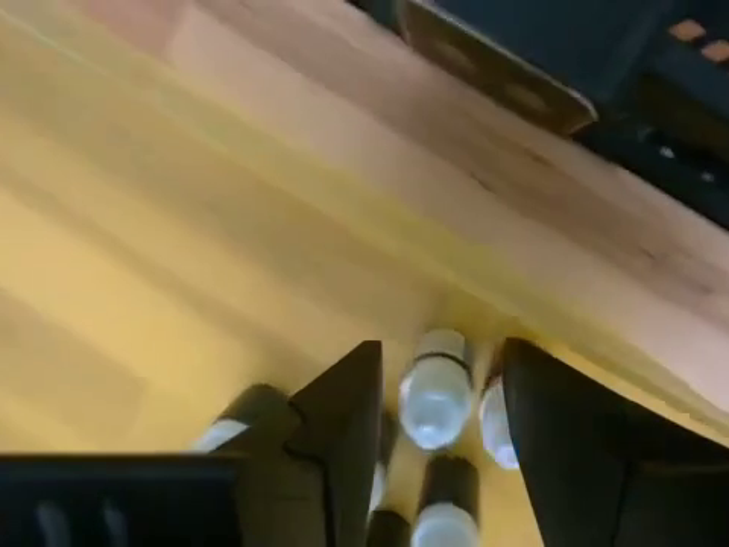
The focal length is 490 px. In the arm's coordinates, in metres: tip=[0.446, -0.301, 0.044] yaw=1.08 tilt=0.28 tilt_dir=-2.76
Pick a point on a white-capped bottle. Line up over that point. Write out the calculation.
White-capped bottle: at (435, 397)
Where the gripper would land: (462, 326)
Error right in the picture: about -0.003 m
Error up in the picture: about -0.009 m
Picture right, in the arm's axes = (cos(yaw), sin(yaw)) = (cos(1.08), sin(1.08)) = (0.471, 0.882)
Picture up, in the arm's axes = (-sin(yaw), cos(yaw)) = (-0.882, 0.471)
Move = error right * picture right + error up * picture up = -0.003 * (0.471, 0.882) + (-0.009) * (-0.882, 0.471) = (0.007, -0.007) m
New position = tip + move = (0.446, -0.301) + (0.007, -0.007) = (0.453, -0.308) m
Distance to move = sqrt(0.007^2 + (-0.007)^2) = 0.010 m
Already lined up (within 0.02 m)? 0.010 < 0.02, so yes
